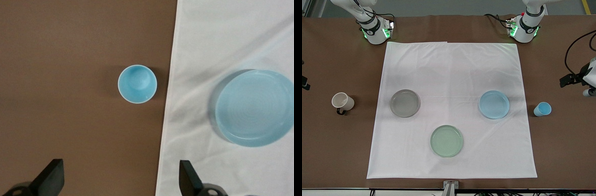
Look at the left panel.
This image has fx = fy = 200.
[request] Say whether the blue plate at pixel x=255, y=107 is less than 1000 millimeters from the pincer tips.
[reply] yes
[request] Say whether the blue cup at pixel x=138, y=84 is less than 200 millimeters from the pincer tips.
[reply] no
